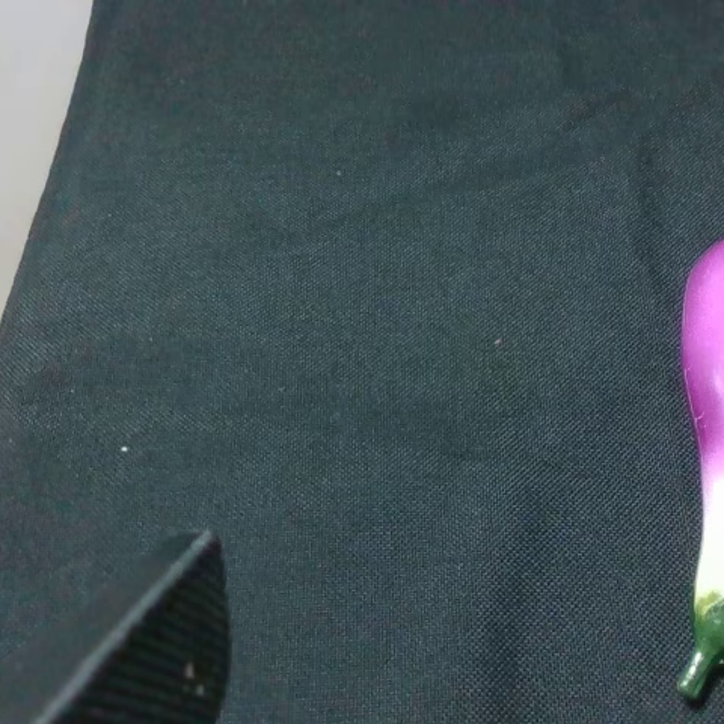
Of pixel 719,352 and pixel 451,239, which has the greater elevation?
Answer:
pixel 719,352
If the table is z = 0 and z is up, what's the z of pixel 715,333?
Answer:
3.6 cm
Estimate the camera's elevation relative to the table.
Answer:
35.5 cm
